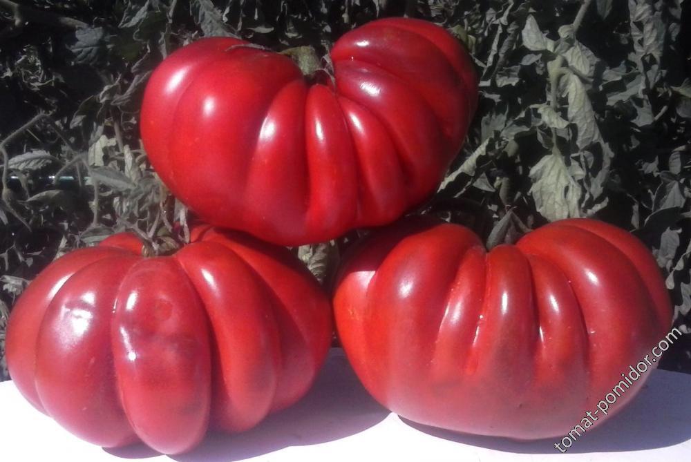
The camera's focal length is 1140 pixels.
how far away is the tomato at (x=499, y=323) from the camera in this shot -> Along the camera's viewing axis, the tomato at (x=499, y=323) is 41.9 centimetres out.
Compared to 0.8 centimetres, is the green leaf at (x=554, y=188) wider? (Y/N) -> Y
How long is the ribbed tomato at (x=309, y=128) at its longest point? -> Lengthwise, the ribbed tomato at (x=309, y=128) comes in at around 12.6 centimetres.
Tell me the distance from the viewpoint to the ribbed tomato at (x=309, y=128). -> The ribbed tomato at (x=309, y=128) sits 42.8 centimetres from the camera.
